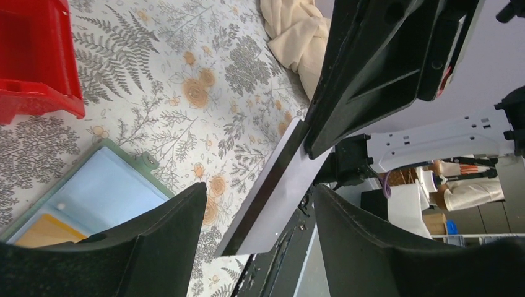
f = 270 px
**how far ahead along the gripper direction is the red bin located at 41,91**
2.8 in

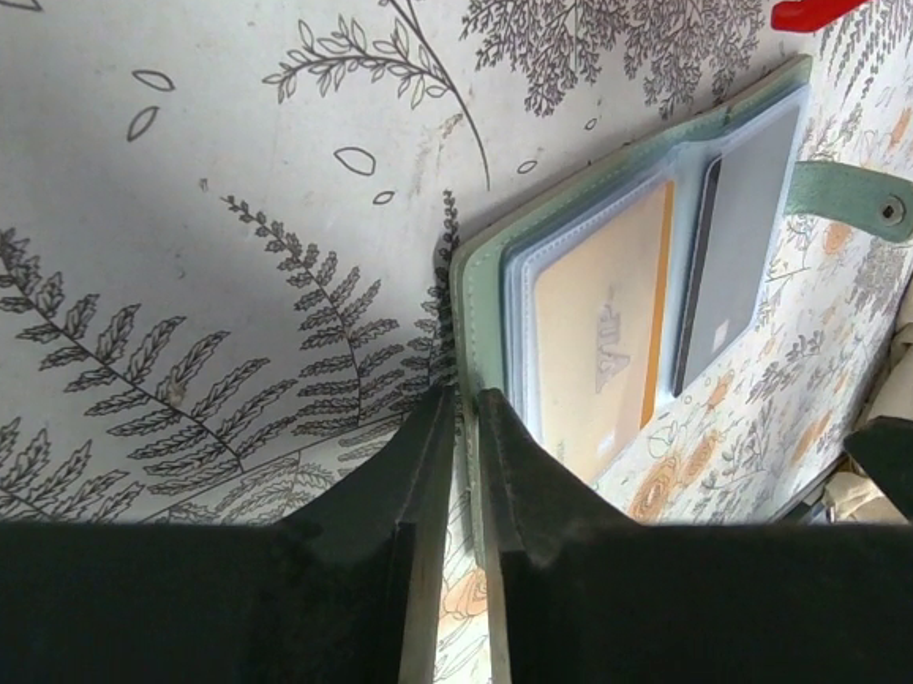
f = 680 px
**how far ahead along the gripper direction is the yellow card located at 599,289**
1.0 in

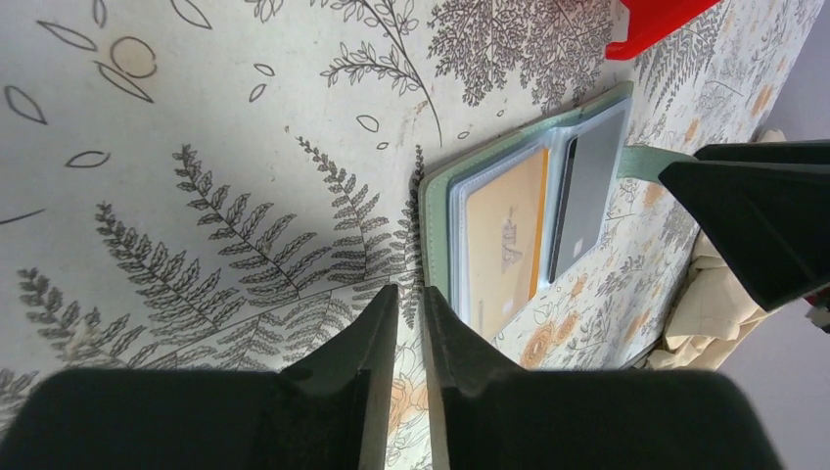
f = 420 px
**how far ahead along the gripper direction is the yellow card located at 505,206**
1.5 in

